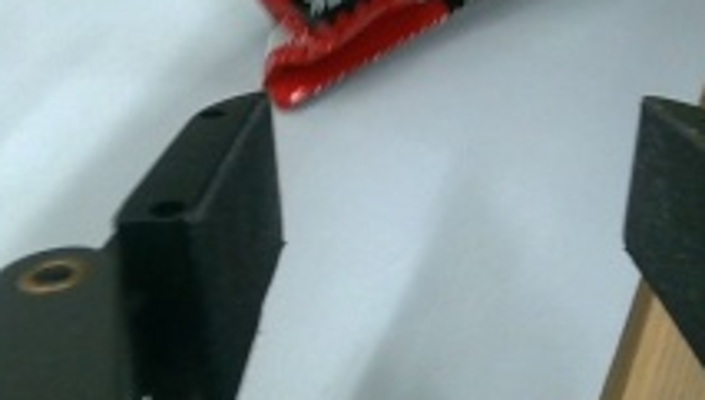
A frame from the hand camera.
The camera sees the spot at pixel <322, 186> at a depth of 17.5 centimeters.
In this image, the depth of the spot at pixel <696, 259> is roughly 8.9 centimeters.
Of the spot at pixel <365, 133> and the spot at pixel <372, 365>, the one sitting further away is the spot at pixel <365, 133>.
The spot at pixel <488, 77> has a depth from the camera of 19.3 centimeters.
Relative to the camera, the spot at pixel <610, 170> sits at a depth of 17.4 centimeters.
